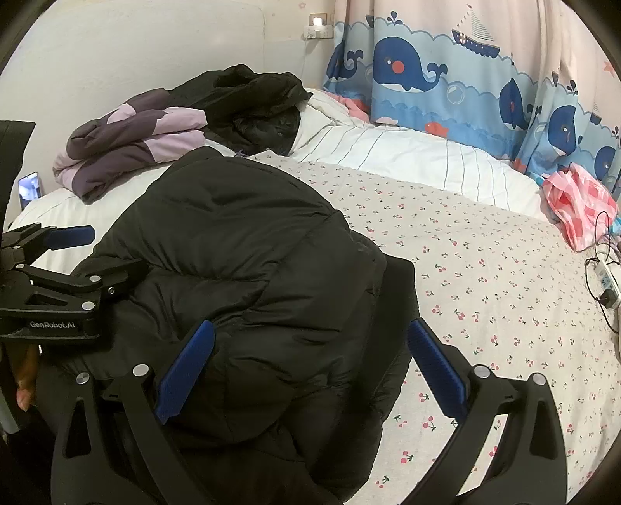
1. Distance of the whale-print curtain near [446, 78] from the lens? Report lengths in inches.
From the lens, the whale-print curtain near [446, 78] is about 22.9 inches away.
2. What's the depth to the bed near [485, 280]? Report lengths in inches.
The bed near [485, 280] is at a depth of 11.7 inches.
3. In terms of depth, which comes first from the camera: pixel [227, 392] or pixel [250, 313]?
Pixel [227, 392] and pixel [250, 313] differ in depth, and the closer of them is pixel [227, 392].
4. Check whether pixel [389, 145] lies at a greater depth than pixel [456, 221].
yes
5. Need to know the nearer one: pixel [315, 410] or pixel [362, 129].
For pixel [315, 410] versus pixel [362, 129], closer to the camera is pixel [315, 410].
6. How far does pixel [172, 206] lie from the point of view of this shot? Report lengths in inches.
Measured from the camera, pixel [172, 206] is 6.5 inches away.
